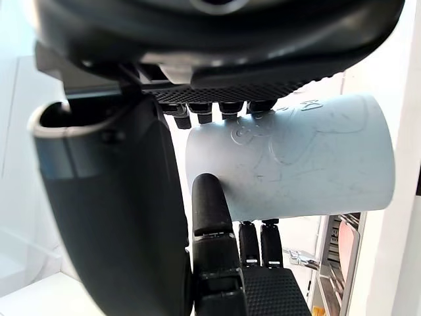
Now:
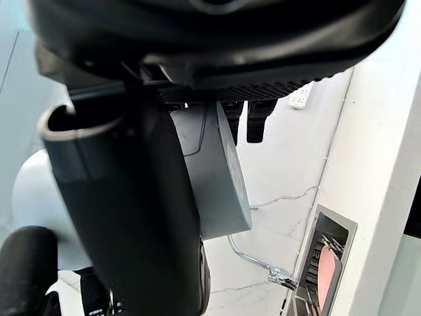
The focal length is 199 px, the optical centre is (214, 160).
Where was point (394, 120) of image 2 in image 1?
[393, 86]
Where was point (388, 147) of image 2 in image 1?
[390, 113]
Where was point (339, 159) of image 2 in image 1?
hidden
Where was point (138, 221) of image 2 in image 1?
on the gripper
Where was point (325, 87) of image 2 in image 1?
hidden
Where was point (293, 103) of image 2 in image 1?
hidden
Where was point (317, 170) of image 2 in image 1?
hidden
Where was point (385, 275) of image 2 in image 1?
[402, 236]
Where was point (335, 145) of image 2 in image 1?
hidden
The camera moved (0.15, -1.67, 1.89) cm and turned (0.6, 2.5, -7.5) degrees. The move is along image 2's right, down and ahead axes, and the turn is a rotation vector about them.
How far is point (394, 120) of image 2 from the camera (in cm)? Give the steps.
In image 1: (393, 86)
Lens distortion: small
With the camera's turn undone = (393, 86) rotated by (-0.6, -2.5, 7.5) degrees = (385, 114)
Disparity in x = 385 - 394 = -9 px, too small to triangulate
Estimated depth ≈ 35.6 cm
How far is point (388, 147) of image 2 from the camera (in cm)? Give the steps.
In image 1: (390, 113)
Lens distortion: small
With the camera's turn undone = (390, 113) rotated by (-0.6, -2.5, 7.5) degrees = (379, 139)
Disparity in x = 379 - 388 = -9 px, too small to triangulate
Estimated depth ≈ 34.9 cm
